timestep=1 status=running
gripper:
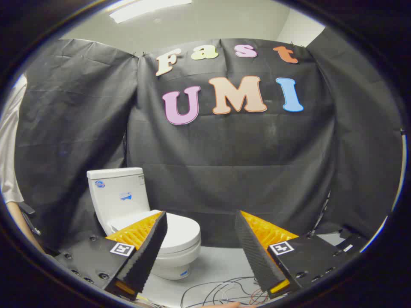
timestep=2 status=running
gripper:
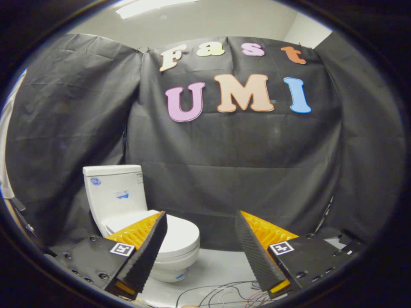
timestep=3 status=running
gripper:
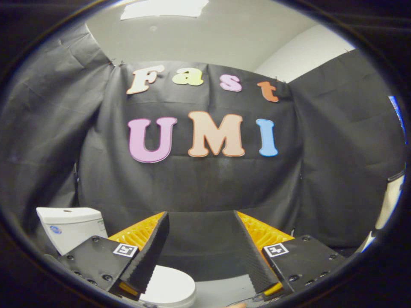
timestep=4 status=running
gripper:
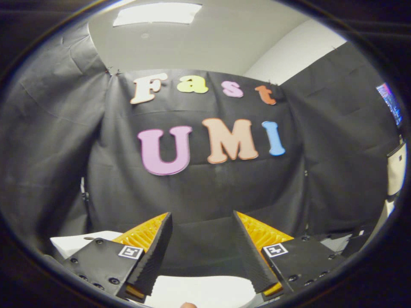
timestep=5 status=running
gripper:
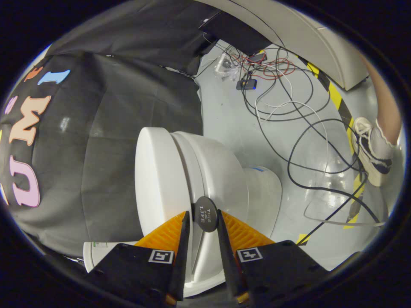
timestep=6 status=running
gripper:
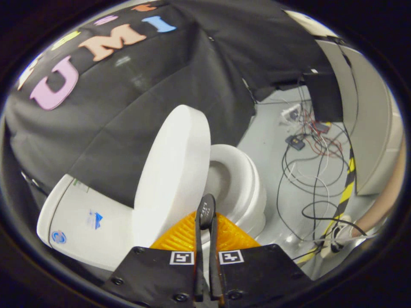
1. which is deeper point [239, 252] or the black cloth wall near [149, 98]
the black cloth wall near [149, 98]
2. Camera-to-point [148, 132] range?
67.3 cm
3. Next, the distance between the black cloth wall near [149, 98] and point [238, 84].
69.5 cm
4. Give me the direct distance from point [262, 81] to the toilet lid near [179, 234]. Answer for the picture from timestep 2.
102.5 cm
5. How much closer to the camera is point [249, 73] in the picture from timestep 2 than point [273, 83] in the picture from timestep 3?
32.2 cm
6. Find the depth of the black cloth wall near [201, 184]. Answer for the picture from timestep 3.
75.1 cm
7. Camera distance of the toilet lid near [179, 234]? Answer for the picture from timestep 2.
45.3 cm
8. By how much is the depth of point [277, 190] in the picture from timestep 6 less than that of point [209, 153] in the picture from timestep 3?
22.8 cm
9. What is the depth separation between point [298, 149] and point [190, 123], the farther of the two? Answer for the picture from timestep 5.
55.8 cm
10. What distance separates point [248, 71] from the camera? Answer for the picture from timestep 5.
56.2 cm
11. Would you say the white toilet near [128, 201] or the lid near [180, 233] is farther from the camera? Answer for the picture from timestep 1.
the white toilet
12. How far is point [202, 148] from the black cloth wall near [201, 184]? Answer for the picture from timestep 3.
22.7 cm
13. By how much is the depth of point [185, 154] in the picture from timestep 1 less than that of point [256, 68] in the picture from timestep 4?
77.8 cm
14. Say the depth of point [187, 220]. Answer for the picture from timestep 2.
88.4 cm
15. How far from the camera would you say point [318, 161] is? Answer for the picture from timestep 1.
70.8 cm
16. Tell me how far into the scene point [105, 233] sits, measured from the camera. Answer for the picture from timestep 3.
47.2 cm
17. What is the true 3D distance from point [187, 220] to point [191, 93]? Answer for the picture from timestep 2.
100.3 cm
